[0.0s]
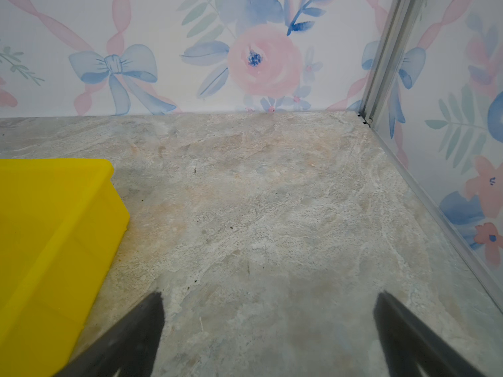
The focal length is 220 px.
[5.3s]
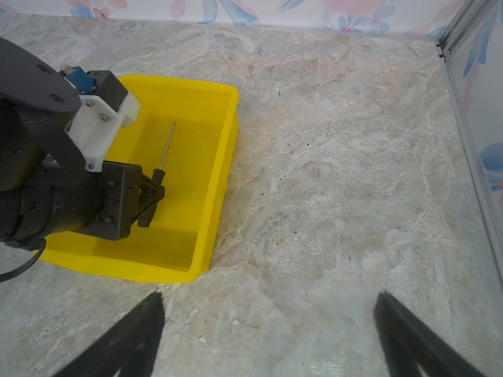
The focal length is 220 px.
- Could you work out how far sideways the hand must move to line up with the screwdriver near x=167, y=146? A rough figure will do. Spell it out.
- left by seventeen centimetres
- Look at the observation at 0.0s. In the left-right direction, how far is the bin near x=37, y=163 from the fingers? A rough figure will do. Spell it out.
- left by twenty-three centimetres
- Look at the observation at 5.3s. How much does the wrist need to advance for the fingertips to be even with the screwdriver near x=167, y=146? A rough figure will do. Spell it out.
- twenty-nine centimetres
